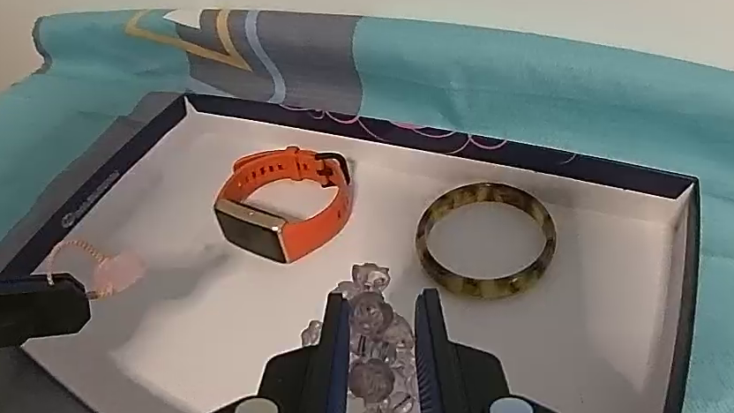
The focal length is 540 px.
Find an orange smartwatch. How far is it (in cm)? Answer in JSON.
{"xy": [265, 234], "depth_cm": 23.6}
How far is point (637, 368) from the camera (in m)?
0.18
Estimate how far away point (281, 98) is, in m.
0.39
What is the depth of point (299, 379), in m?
0.09
